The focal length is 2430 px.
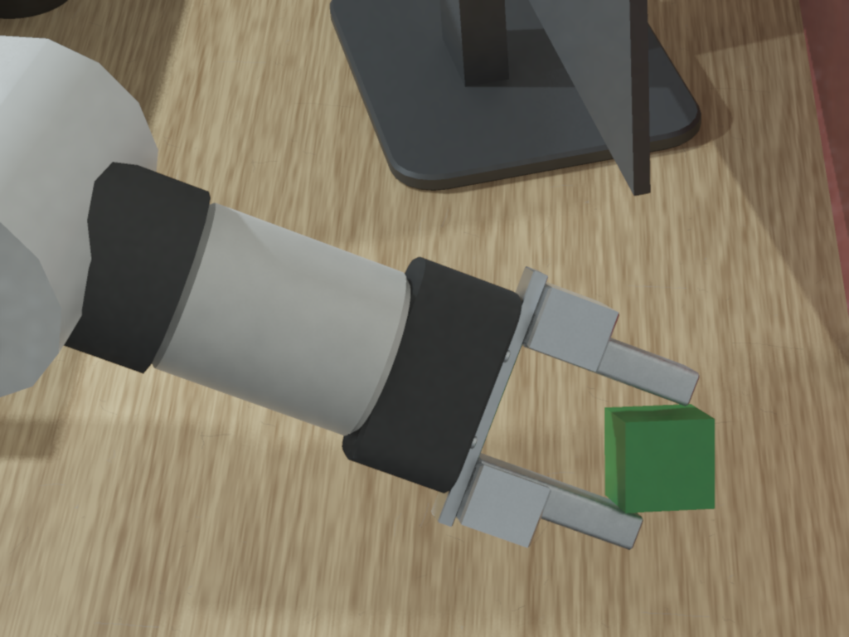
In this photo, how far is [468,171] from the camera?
1263mm

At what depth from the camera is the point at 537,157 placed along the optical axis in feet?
4.16

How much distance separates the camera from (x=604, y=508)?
0.90 m

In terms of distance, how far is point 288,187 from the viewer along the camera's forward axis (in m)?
1.28

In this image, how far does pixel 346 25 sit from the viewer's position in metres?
1.39

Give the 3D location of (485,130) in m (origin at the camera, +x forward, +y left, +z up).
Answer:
(1.292, -0.032, 0.100)

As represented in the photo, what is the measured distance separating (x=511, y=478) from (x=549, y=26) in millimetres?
378

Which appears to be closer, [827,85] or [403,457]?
[403,457]

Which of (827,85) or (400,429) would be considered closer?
(400,429)

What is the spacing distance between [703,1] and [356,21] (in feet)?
0.66

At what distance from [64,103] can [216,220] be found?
6.7cm

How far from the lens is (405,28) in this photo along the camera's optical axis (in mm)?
1384

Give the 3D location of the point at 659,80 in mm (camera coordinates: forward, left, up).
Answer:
(1320, -128, 130)

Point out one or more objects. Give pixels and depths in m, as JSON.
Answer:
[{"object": "block", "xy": [659, 458], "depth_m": 0.899}]

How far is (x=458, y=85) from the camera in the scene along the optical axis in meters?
1.33

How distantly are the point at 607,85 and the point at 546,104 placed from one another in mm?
201

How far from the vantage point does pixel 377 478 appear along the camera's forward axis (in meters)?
1.08

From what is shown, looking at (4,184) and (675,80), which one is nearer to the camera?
(4,184)
